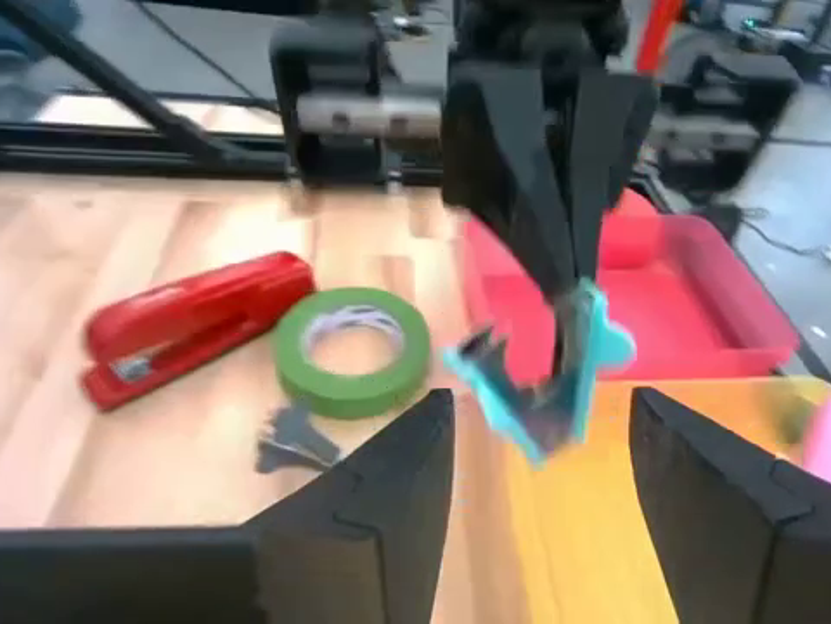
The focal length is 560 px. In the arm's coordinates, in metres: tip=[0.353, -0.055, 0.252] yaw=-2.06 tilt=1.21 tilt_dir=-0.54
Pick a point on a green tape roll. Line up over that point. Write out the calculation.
Green tape roll: at (350, 397)
Where the gripper would land: below the picture
Error right in the picture ≈ -0.080 m
Error up in the picture ≈ 0.191 m
Picture right, in the arm's axes = (cos(yaw), sin(yaw)) = (cos(-2.06), sin(-2.06)) = (-0.470, -0.883)
Picture up, in the arm's axes = (-sin(yaw), cos(yaw)) = (0.883, -0.470)
Move = error right * picture right + error up * picture up = -0.080 * (-0.470, -0.883) + 0.191 * (0.883, -0.470) = (0.206, -0.019) m
New position = tip + move = (0.353, -0.055) + (0.206, -0.019) = (0.559, -0.074) m
Length of the move = sqrt(0.206^2 + (-0.019)^2) = 0.207 m
Already lined up (within 0.02 m)? 0.207 >= 0.02, so no
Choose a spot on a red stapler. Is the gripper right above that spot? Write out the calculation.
Red stapler: at (170, 328)
Where the gripper would land: below the picture
Error right in the picture ≈ -0.215 m
Error up in the picture ≈ 0.222 m
Picture right, in the arm's axes = (cos(yaw), sin(yaw)) = (cos(-2.06), sin(-2.06)) = (-0.470, -0.883)
Picture up, in the arm's axes = (-sin(yaw), cos(yaw)) = (0.883, -0.470)
Move = error right * picture right + error up * picture up = -0.215 * (-0.470, -0.883) + 0.222 * (0.883, -0.470) = (0.297, 0.086) m
New position = tip + move = (0.353, -0.055) + (0.297, 0.086) = (0.650, 0.031) m
Length of the move = sqrt(0.297^2 + 0.086^2) = 0.309 m
Lined up (within 0.02 m)? 0.309 >= 0.02, so no
